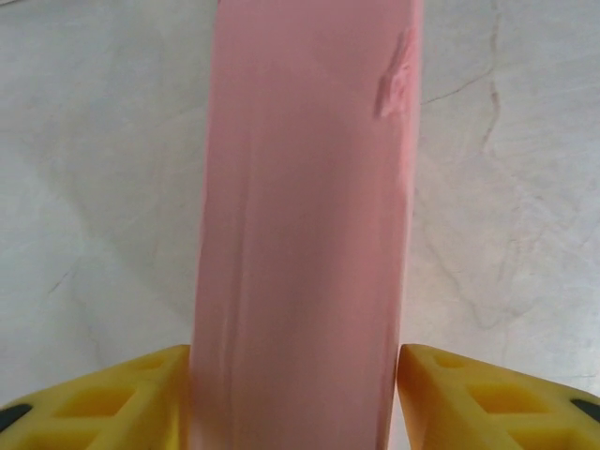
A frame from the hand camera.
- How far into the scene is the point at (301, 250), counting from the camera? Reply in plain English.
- 70 millimetres from the camera.
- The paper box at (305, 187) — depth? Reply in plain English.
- About 69 millimetres.
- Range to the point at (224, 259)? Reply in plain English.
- 72 millimetres from the camera.
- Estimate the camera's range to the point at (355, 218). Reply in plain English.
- It's 68 millimetres away.
